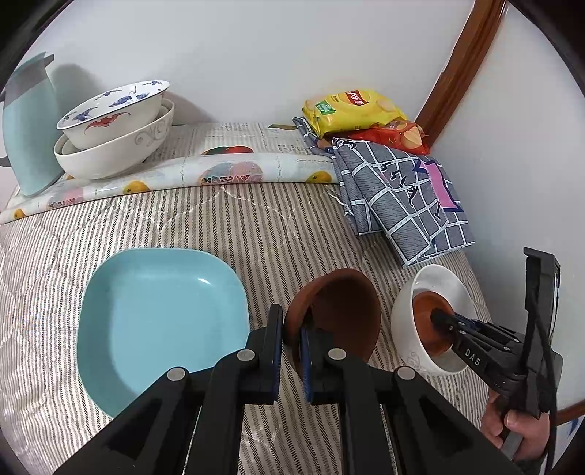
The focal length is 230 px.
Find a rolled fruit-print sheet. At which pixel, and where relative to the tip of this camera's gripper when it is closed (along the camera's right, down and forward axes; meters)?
(205, 172), offset (-0.101, -0.133, 0.115)

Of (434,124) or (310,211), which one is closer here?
(310,211)

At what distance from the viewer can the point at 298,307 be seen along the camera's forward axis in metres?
0.103

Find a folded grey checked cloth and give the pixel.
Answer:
[402,197]

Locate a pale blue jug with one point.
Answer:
(26, 128)

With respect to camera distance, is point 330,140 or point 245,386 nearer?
point 245,386

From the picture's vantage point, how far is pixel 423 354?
0.153 metres

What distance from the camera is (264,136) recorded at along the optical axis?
0.355m

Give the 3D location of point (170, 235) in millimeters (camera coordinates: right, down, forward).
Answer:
(-127, -20, 218)

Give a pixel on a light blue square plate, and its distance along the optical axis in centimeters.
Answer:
(157, 318), 16.0 centimeters

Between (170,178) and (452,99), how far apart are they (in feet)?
2.098

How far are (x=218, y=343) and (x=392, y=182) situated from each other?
297mm

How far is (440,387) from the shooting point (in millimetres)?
194

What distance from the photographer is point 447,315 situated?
0.188 metres

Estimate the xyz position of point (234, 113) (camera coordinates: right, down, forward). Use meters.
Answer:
(-0.104, -0.270, 0.362)

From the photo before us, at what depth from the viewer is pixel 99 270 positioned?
139mm

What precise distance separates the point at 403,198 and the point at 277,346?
0.944ft

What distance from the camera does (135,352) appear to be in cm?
14.0

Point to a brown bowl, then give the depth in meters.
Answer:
(340,314), 0.128 meters

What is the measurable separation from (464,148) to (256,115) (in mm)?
497

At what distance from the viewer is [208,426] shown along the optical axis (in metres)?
0.042

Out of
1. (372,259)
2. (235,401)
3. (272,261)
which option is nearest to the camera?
(235,401)
